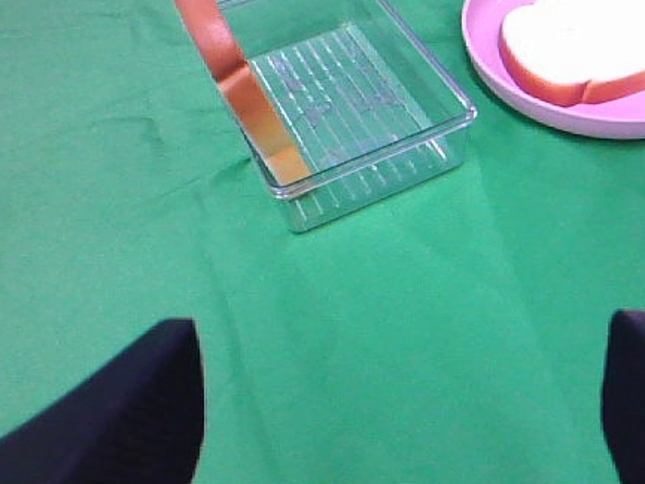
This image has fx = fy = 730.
> How far into the scene is the bread slice @ (608, 40), counting from the camera? Reply in plain English.
It's about 50.6 centimetres away.
> Relative to the gripper, how far over to the left or right is the bread slice @ (608, 40)? Reply in plain English.
That's 14.9 centimetres right.
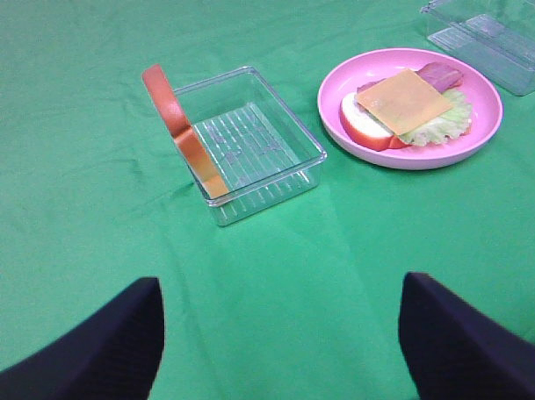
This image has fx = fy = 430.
> How far into the scene is the cheese @ (402, 101), counting from the camera? Reply in plain English.
It's about 51.0 centimetres away.
> Relative to the gripper, how far over to the left or right is the cheese @ (402, 101)? Reply in plain English.
That's 15.0 centimetres right.
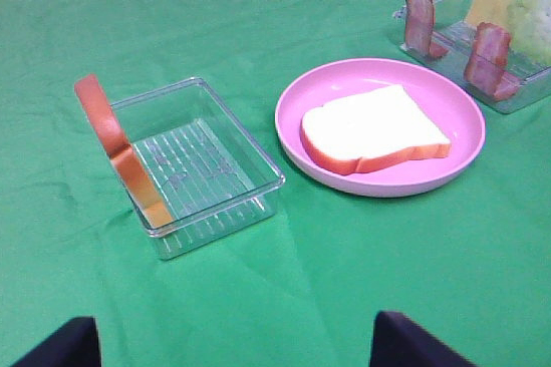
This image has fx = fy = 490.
> How far into the scene is the bread slice @ (371, 130), counting from the camera? Reply in plain English.
It's about 51.0 centimetres away.
> Relative to the gripper, how far over to the left or right is the bread slice @ (371, 130)? Reply in plain English.
That's 14.8 centimetres right.
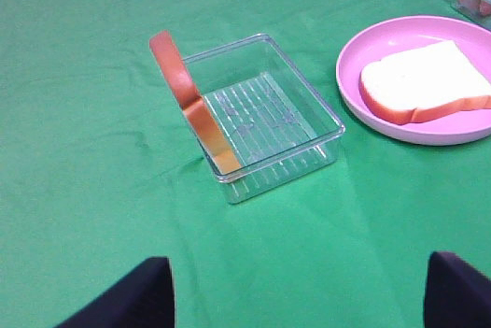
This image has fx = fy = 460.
> How far into the scene is the bread slice @ (426, 83), counting from the camera? Reply in plain English.
It's about 50.9 centimetres away.
> Relative to the gripper, how far over to the left or right is the bread slice @ (426, 83)? Reply in plain English.
That's 14.8 centimetres right.
